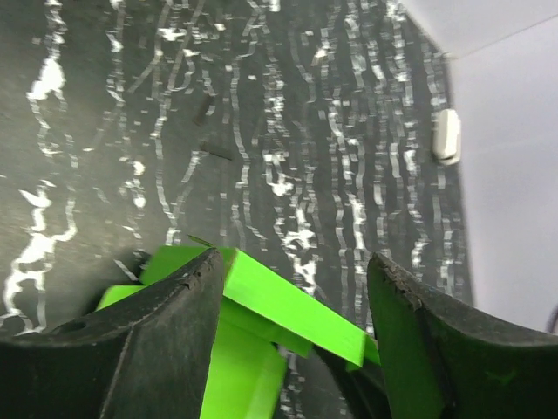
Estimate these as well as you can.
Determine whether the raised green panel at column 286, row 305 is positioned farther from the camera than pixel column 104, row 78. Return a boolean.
False
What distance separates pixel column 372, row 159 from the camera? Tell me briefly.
I'd estimate 0.485m.
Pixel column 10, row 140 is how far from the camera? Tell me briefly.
The camera is 0.203m from pixel column 10, row 140.
